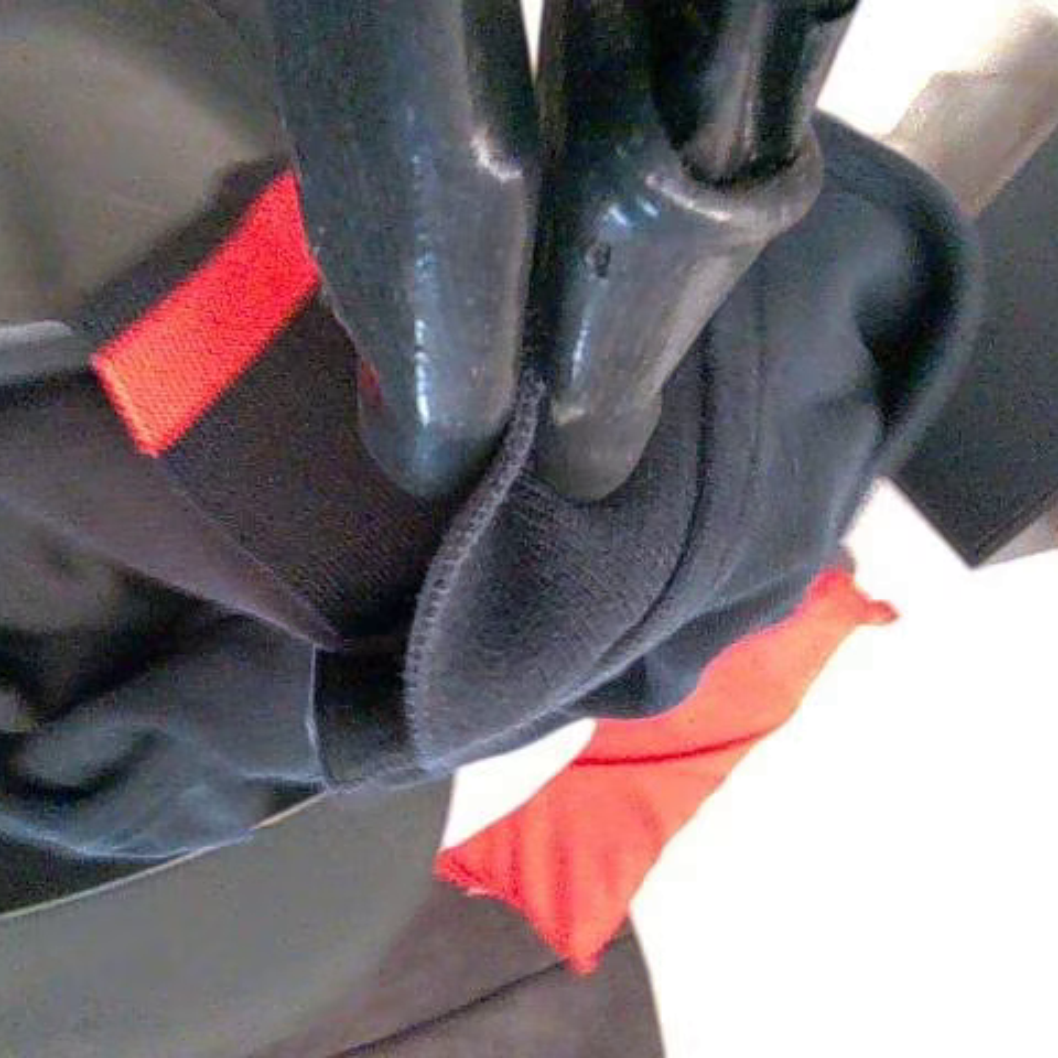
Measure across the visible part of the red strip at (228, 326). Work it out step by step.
Actual size ≈ 1.2 cm
Endpoints: (183, 280), (257, 356)
Size in pixels = √((257 - 183)² + (356 - 280)²) = 106 px
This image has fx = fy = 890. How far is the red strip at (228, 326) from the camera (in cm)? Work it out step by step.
Distance = focal length · actual size / size in pixels = 890 · 1.2 / 106 = 10.1 cm
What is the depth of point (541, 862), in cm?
84.3
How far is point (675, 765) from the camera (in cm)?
80.8
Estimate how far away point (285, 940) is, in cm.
37.4
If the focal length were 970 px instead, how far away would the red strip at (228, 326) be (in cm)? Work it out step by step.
Distance = focal length · actual size / size in pixels = 970 · 1.2 / 106 = 11.0 cm
